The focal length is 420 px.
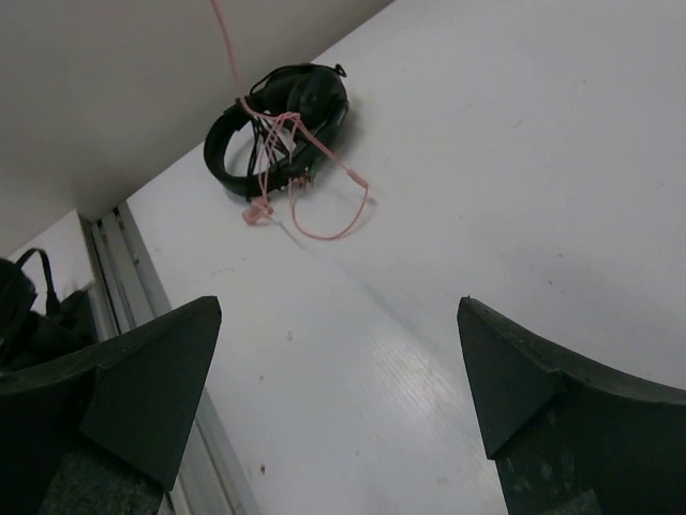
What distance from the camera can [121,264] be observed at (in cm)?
53.9

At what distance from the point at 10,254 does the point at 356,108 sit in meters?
0.55

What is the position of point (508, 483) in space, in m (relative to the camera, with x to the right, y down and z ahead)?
(0.038, 0.056, 0.102)

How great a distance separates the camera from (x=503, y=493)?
106mm

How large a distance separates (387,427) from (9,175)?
60.6cm

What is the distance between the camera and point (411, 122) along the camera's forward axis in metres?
0.47

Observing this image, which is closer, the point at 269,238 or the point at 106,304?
the point at 269,238

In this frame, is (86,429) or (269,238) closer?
(86,429)

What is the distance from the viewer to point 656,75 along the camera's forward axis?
381 millimetres

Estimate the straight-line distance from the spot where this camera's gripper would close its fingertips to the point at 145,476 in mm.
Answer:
74

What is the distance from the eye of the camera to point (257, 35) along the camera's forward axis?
0.65 meters

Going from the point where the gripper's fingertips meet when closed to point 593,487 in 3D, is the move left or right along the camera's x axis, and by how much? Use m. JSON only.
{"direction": "right", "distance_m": 0.045}

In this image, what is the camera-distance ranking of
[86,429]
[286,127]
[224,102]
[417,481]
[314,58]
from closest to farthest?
1. [86,429]
2. [417,481]
3. [286,127]
4. [224,102]
5. [314,58]

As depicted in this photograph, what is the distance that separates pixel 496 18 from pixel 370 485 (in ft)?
1.81

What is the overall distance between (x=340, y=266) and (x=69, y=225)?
45.9 centimetres

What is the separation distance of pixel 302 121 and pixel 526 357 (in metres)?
0.41

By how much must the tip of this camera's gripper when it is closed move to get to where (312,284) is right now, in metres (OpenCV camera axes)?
(-0.030, 0.008, 0.233)

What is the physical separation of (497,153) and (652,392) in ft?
1.17

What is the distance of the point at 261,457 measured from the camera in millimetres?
303

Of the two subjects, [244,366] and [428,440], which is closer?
[428,440]

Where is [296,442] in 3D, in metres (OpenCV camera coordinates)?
(-0.040, 0.134, 0.300)

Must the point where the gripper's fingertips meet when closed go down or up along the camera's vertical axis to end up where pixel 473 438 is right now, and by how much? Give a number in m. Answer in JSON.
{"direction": "down", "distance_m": 0.095}

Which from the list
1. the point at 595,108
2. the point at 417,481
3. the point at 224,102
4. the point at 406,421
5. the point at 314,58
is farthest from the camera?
the point at 314,58

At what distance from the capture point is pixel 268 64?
674 mm

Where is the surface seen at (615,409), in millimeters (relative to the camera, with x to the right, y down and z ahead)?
(38, 23, 61)

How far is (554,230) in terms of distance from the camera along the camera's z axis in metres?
0.33

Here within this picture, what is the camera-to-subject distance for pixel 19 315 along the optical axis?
36.3cm
